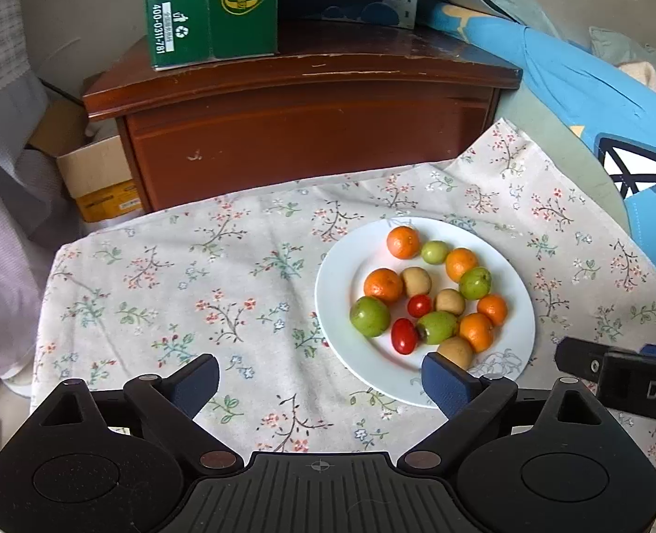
> Estimate how far from the lens the white plate @ x=514, y=348 is. I need it in cm. Round it.
26 centimeters.
> What's the distance to the brown wooden cabinet @ x=311, y=128 from the camera position? I need it in cm. Round it.
35 centimeters.
> distance camera the cardboard box @ x=96, y=175
I need it in cm. Round it.
40 centimeters.
> How far off is the green carton @ x=208, y=1 from whoever took this picture? I need it in cm. Round it.
21 centimeters.
> i need the depth for the spot at pixel x=434, y=147
I need it in cm. Round it.
42 centimeters.
> How far back from the lens is the spot at pixel x=155, y=109? I need it in cm. Round it.
28 centimeters.
